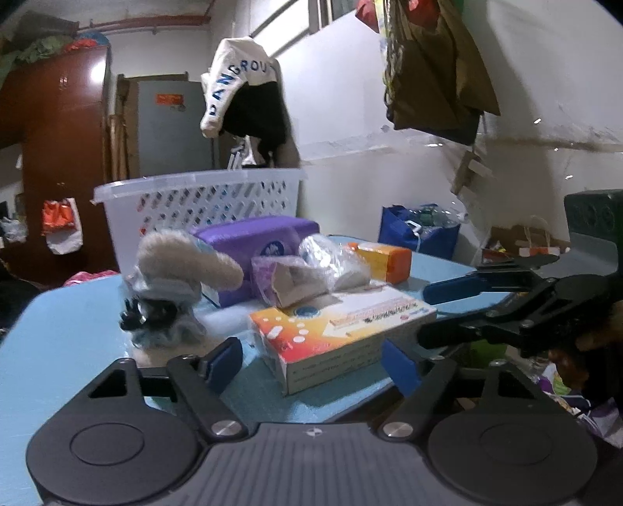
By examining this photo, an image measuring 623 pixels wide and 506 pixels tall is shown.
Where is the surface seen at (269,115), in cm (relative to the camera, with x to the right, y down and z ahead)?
(-22.3, -85.4, 135.1)

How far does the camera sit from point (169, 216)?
11.36 inches

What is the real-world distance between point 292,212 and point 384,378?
291mm

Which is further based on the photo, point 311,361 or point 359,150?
point 359,150

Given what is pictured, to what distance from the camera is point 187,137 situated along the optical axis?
7.789 ft

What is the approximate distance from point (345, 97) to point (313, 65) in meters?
0.310

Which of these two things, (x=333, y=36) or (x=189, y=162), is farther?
(x=189, y=162)

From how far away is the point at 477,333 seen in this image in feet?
0.482

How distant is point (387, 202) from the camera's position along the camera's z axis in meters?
1.017

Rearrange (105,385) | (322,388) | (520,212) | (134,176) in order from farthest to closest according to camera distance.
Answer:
1. (134,176)
2. (520,212)
3. (322,388)
4. (105,385)

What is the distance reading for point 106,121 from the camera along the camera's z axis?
179.8 cm

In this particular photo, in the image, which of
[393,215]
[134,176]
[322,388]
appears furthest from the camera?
[134,176]

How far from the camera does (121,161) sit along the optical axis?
2.114 metres

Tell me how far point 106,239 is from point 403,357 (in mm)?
2519

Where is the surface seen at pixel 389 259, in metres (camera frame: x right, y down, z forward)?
(0.083, -0.020, 0.300)

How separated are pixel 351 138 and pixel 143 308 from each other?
3.743 ft

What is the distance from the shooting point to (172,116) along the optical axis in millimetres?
2209

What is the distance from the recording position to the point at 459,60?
0.484 metres

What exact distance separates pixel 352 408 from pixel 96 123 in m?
2.642

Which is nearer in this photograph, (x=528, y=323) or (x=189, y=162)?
(x=528, y=323)

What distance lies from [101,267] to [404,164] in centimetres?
232.3

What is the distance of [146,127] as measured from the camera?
2.095m

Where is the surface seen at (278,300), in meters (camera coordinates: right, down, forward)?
(-0.023, 0.016, 0.202)
